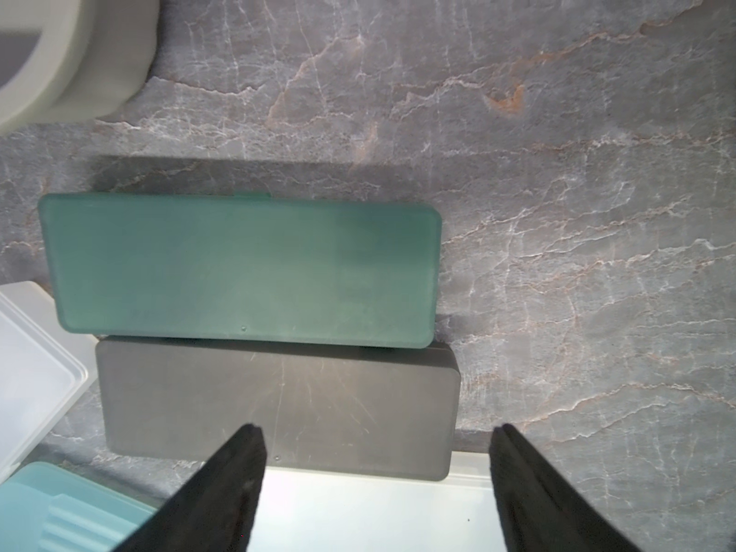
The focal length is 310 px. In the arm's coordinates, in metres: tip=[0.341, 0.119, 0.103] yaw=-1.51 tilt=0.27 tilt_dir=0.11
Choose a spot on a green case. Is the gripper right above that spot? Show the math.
Green case: at (266, 269)
Where the gripper would land: (376, 350)
Offset right in the image ≈ -0.054 m
Offset up in the image ≈ 0.040 m
Image right, in the arm's axes = (cos(yaw), sin(yaw)) = (cos(-1.51), sin(-1.51)) = (0.061, -0.998)
Image up, in the arm's axes = (-sin(yaw), cos(yaw)) = (0.998, 0.061)
Move = offset right × image right + offset up × image up = -0.054 × (0.061, -0.998) + 0.040 × (0.998, 0.061) = (0.037, 0.056) m
New position = tip + move = (0.341, 0.119) + (0.037, 0.056) = (0.378, 0.175) m
Distance to move = √(0.037² + 0.056²) = 0.067 m
Lined up (within 0.02 m)? 0.067 ≥ 0.02, so no
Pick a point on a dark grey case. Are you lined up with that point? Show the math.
Dark grey case: at (352, 409)
Where the gripper would land: (376, 350)
Offset right in the image ≈ -0.013 m
Offset up in the image ≈ -0.030 m
Image right, in the arm's axes = (cos(yaw), sin(yaw)) = (cos(-1.51), sin(-1.51)) = (0.061, -0.998)
Image up, in the arm's axes = (-sin(yaw), cos(yaw)) = (0.998, 0.061)
Move = offset right × image right + offset up × image up = -0.013 × (0.061, -0.998) + (-0.030) × (0.998, 0.061) = (-0.031, 0.011) m
New position = tip + move = (0.341, 0.119) + (-0.031, 0.011) = (0.310, 0.130) m
Distance to move = √((-0.031)² + 0.011²) = 0.033 m
Lined up (within 0.02 m)? 0.033 ≥ 0.02, so no
